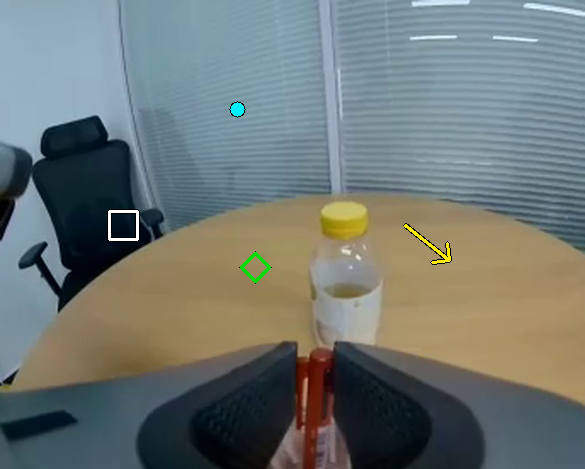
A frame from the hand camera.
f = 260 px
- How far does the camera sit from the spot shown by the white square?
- Depth: 1263 millimetres.
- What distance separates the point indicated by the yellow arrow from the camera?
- 422 millimetres, roughly.
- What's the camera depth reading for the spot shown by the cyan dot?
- Depth: 902 millimetres.
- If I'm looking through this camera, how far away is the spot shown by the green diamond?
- Estimated at 484 millimetres.
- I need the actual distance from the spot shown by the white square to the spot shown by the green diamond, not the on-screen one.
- Somewhere around 1152 millimetres.
